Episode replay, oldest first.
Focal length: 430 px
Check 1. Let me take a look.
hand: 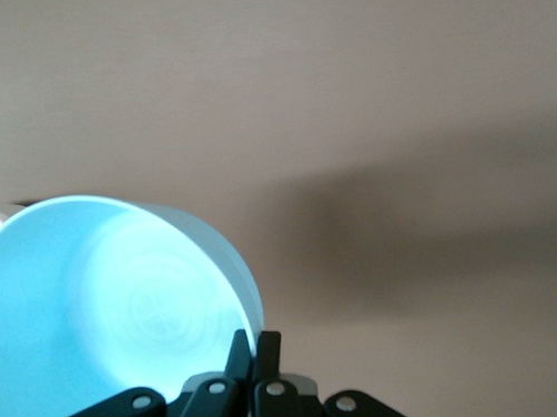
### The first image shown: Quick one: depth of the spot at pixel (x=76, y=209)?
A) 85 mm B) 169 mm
B) 169 mm

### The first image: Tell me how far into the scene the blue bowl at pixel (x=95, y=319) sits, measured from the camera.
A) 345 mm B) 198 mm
B) 198 mm

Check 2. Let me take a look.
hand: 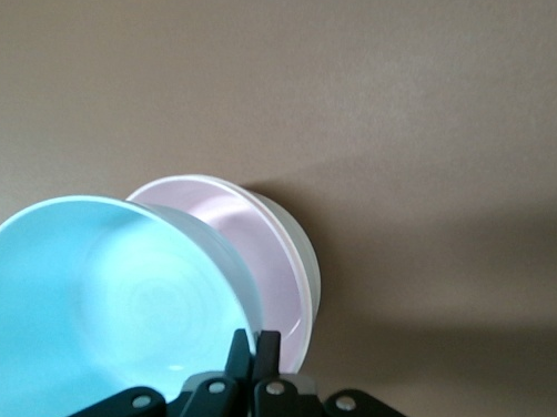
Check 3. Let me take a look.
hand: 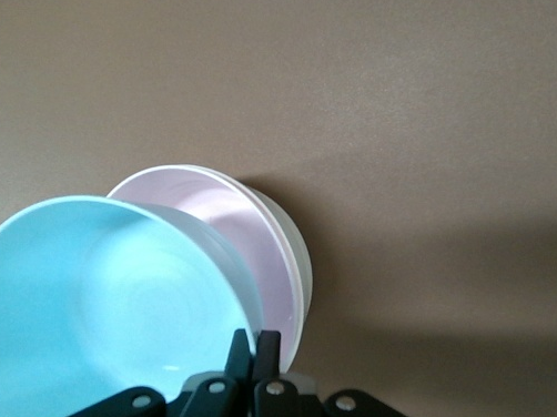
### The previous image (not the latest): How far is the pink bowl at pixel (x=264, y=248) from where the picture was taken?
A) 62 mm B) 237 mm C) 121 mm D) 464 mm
B) 237 mm

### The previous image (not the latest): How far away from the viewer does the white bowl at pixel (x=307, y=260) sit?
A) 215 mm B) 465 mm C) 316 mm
A) 215 mm

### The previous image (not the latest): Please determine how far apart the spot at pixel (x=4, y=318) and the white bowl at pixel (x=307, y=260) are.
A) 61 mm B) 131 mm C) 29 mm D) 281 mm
B) 131 mm

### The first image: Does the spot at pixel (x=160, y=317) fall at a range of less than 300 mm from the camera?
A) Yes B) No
A) Yes

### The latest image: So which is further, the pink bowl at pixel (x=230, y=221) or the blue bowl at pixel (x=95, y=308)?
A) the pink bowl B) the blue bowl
A) the pink bowl

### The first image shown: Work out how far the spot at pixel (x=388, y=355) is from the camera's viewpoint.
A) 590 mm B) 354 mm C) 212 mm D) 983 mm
B) 354 mm

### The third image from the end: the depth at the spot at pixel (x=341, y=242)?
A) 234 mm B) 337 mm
B) 337 mm

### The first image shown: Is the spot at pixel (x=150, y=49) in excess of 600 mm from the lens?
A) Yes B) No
B) No

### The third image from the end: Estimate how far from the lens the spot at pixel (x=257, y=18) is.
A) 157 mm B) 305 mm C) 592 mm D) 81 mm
B) 305 mm

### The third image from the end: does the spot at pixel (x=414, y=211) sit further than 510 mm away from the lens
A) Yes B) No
B) No

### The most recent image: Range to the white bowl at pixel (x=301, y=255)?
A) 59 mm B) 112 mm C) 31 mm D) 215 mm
D) 215 mm

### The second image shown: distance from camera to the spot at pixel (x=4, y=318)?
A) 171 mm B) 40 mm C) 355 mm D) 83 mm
A) 171 mm

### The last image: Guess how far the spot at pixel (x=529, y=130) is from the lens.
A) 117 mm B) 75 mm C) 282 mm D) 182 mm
D) 182 mm

